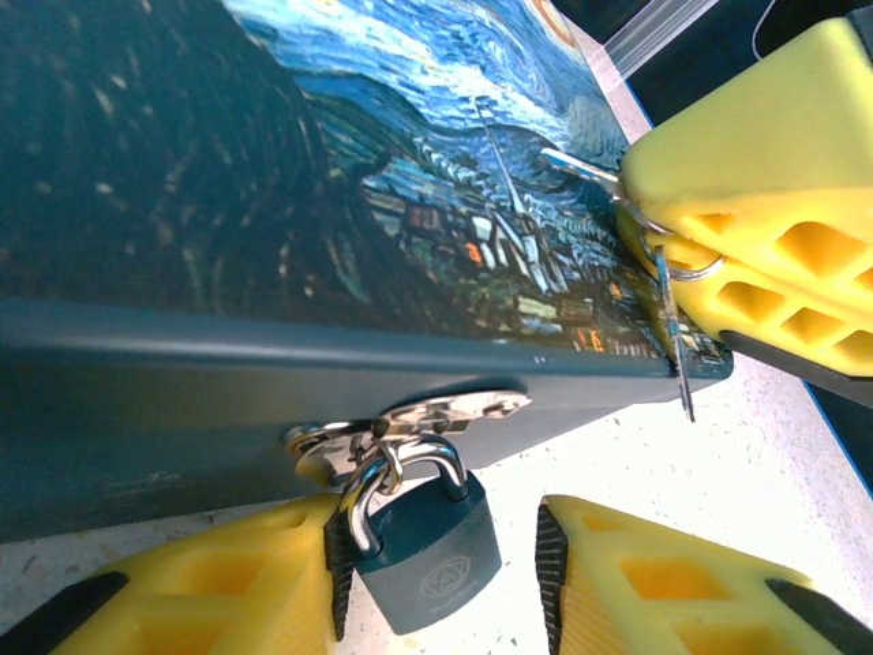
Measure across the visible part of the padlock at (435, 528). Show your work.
True span ≈ 2.3 cm
Opposite edges: (358, 554), (488, 512)
Span in pixels = sqrt((488 - 358)^2 + (554 - 512)^2) = 137 px
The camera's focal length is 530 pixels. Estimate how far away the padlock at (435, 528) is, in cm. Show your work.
Depth = focal length * true span / span in pixels = 530 * 2.3 / 137 = 8.9 cm
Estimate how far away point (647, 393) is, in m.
0.092
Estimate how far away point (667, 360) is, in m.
0.089
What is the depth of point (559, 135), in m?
0.103
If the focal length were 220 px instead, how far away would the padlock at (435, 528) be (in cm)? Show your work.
Depth = focal length * true span / span in pixels = 220 * 2.3 / 137 = 3.7 cm
